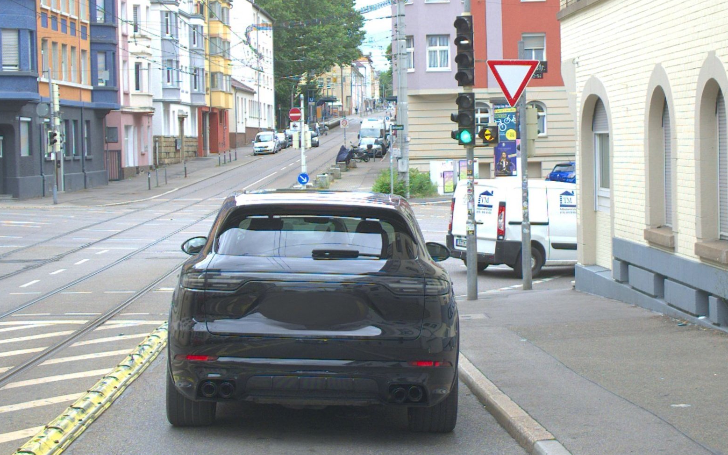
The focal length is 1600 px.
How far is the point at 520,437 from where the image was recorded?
10.9 meters

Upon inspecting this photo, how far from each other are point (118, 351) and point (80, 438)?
257 inches

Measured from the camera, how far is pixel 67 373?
47.8 ft

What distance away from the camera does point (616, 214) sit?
81.3ft

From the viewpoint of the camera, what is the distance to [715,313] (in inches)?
696

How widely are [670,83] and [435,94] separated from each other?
58676 millimetres

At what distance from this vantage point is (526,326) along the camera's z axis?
64.8 ft

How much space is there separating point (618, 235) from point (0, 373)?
40.0 feet

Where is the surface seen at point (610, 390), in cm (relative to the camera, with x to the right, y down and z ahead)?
(198, 130, 1292)

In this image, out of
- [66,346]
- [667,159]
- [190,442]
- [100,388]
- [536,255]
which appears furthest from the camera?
[536,255]

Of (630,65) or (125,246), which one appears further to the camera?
(125,246)

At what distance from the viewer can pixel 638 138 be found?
2169 cm

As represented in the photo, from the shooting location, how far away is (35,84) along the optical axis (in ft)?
217

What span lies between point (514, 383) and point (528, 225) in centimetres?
1819

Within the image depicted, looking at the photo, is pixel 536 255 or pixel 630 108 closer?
pixel 630 108

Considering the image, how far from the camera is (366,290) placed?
9962mm

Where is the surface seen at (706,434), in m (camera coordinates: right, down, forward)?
(2.18, 1.31, 10.22)

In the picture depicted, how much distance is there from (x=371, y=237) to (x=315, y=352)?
0.82 metres

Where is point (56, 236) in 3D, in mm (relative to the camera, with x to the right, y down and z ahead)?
(-8417, 232, 43638)

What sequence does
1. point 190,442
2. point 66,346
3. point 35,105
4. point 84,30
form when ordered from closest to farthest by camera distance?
point 190,442, point 66,346, point 35,105, point 84,30

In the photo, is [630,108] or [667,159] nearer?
[667,159]

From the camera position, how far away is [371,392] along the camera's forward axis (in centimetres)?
988

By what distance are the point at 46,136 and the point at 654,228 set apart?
5289cm
